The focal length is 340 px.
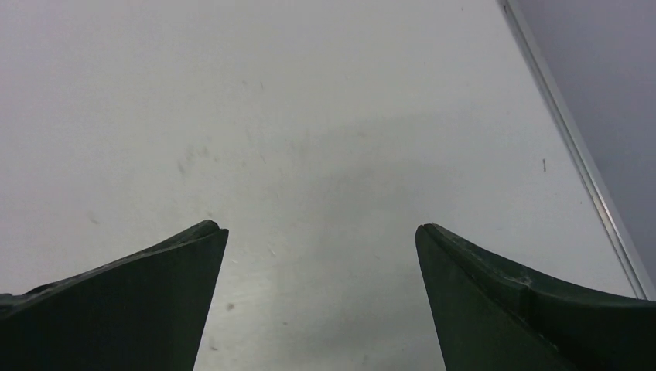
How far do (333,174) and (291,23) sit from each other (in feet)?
0.51

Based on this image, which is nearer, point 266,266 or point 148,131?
point 266,266

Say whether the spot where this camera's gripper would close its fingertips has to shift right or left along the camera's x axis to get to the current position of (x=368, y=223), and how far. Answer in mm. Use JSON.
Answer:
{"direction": "right", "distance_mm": 37}

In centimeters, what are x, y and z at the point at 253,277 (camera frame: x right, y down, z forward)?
(-5.3, 6.9, 24.8)

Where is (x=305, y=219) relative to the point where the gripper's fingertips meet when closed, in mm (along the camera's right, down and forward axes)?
(-13, 8, 113)

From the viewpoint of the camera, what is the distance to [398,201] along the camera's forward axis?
271mm

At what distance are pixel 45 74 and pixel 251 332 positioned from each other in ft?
0.93

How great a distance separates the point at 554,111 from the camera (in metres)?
0.31

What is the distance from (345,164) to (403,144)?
0.176 ft

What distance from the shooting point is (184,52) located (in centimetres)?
30.3

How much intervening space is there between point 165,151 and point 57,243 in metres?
0.10

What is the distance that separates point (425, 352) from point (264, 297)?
122 mm

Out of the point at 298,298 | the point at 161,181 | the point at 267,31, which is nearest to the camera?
the point at 298,298

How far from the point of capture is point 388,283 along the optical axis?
0.823ft

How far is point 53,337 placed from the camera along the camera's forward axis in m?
0.06

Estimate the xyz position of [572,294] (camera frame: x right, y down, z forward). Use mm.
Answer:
(49, 22, 66)

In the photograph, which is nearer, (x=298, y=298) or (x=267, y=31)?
(x=298, y=298)

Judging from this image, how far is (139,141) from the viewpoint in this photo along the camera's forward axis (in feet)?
0.91

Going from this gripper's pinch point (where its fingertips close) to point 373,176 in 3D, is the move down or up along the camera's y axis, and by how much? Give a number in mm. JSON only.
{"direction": "up", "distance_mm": 25}

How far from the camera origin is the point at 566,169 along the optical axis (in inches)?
11.28

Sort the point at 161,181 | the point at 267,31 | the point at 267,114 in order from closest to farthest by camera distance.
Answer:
the point at 161,181 < the point at 267,114 < the point at 267,31

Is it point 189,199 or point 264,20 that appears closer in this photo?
point 189,199

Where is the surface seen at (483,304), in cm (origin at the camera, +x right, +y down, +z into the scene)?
(4.1, 3.1, 8.6)

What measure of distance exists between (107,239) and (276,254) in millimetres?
128

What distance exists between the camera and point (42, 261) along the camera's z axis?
0.24 meters

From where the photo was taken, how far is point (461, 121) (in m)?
0.30

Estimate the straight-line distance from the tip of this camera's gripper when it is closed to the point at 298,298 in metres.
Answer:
0.12
